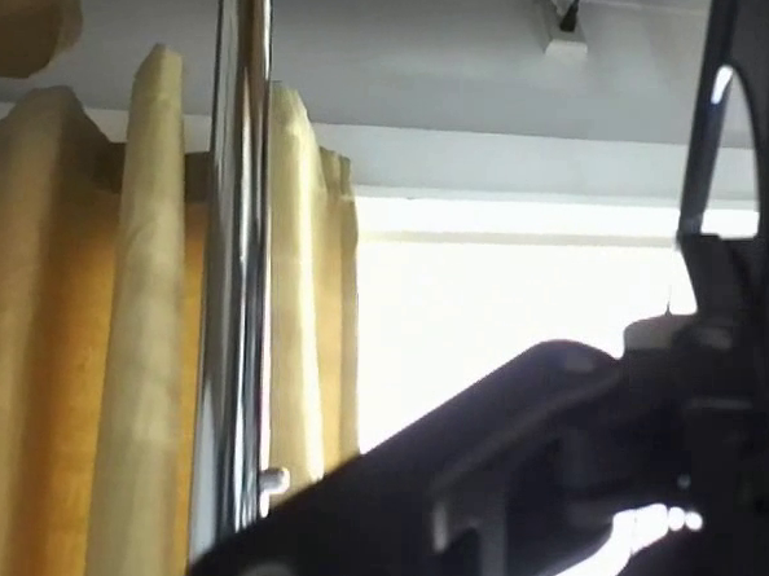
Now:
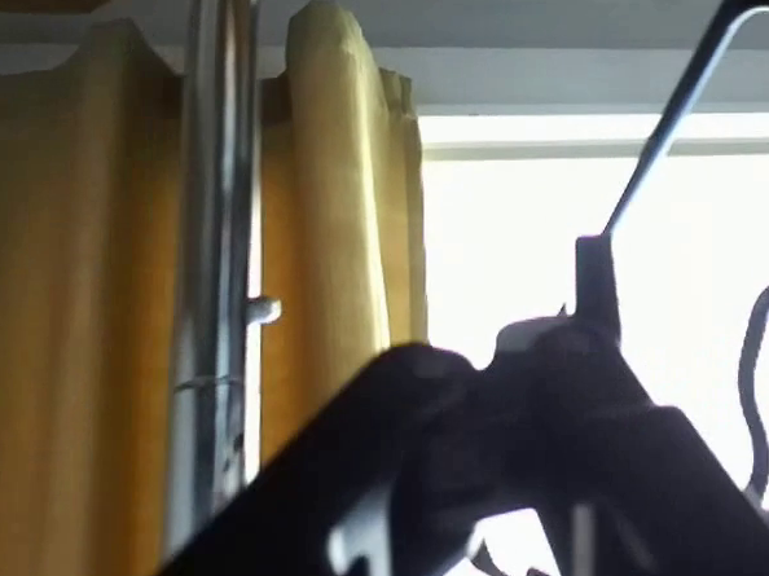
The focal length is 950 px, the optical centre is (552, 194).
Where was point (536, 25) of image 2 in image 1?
[473, 106]
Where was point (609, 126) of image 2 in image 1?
[542, 216]
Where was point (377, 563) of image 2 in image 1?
on the gripper
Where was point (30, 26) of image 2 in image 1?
out of view
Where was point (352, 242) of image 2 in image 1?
[289, 329]
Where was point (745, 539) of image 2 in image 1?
on the gripper
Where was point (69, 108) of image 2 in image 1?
out of view
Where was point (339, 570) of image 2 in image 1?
on the gripper
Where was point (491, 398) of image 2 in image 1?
on the gripper
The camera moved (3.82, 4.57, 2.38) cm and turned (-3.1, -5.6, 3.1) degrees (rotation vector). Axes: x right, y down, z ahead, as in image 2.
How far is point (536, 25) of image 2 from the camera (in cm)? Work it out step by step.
Match in image 1: (473, 106)
Lens distortion: small
Without the rotation = (473, 106) rotated by (3.1, 5.6, -3.1) degrees = (560, 56)
Shift in y = 56 - 25 = 31 px
Pixels from centre = 56 - 194 = -138 px
Depth = (focal length * move down - pixels from centre * move ahead) / shift = (950 * 4.57 - (-138) * 2.38) / 31 = (4341.5 - (-328.44)) / 31 = 4669.94 / 31 = 150.6 cm
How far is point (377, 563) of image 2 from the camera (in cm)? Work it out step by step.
Match in image 1: it moves with the camera, so can't triangulate
Depth: about 9.9 cm
